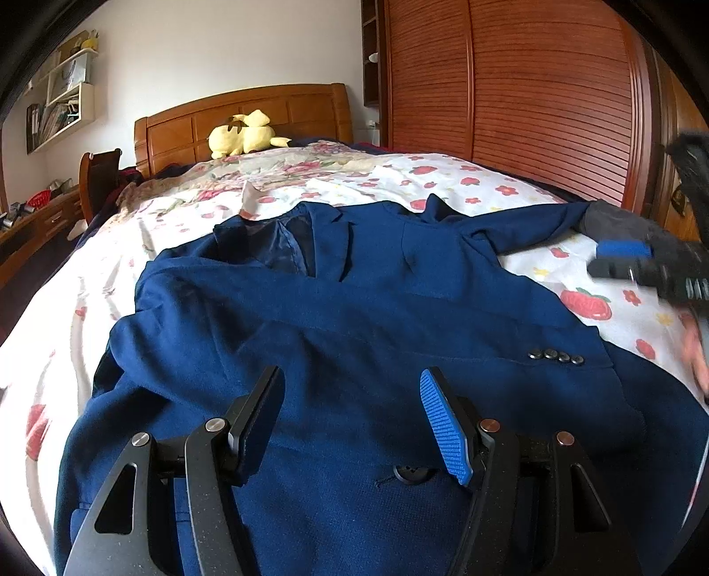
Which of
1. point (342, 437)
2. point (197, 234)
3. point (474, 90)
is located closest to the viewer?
point (342, 437)

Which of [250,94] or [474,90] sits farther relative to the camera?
[250,94]

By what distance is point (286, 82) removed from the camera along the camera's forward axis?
1.322 m

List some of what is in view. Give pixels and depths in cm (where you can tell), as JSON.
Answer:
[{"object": "reddish slatted wardrobe", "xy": [532, 89]}, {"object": "yellow plush toy", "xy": [244, 133], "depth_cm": 116.8}, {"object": "wooden headboard", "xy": [266, 111]}, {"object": "dark blue suit jacket", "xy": [355, 319]}]

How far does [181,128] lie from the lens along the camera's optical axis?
116.3cm

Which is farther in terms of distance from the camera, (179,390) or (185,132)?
(185,132)

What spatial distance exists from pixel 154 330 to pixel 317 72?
1913 mm

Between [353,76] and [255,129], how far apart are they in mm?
828

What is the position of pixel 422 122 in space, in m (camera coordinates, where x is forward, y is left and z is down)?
(1.013, -0.308, -0.798)

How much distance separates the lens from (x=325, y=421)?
0.443 ft

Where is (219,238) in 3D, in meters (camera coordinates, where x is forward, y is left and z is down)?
(0.297, 0.157, -0.076)

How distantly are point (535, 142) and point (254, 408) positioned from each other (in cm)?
90.2

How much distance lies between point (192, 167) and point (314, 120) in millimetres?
791

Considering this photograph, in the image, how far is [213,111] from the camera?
119.6cm

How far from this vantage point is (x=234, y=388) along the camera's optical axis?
0.140 m

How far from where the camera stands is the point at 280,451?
0.143m

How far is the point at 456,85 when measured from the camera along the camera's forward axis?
2.452 feet

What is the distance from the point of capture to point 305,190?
533mm
